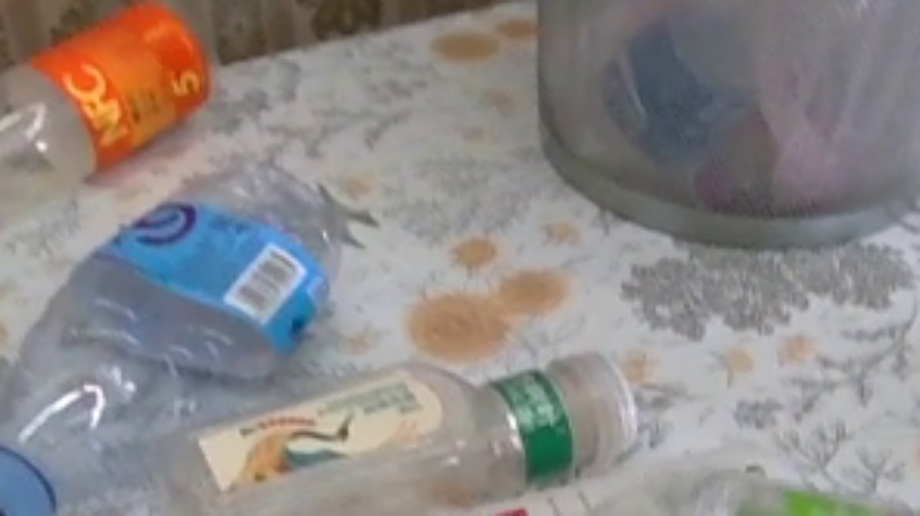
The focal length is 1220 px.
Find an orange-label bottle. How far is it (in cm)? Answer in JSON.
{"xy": [132, 73], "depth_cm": 57.3}
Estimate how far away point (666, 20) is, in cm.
51.7
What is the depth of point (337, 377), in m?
0.496
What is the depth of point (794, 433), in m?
0.488
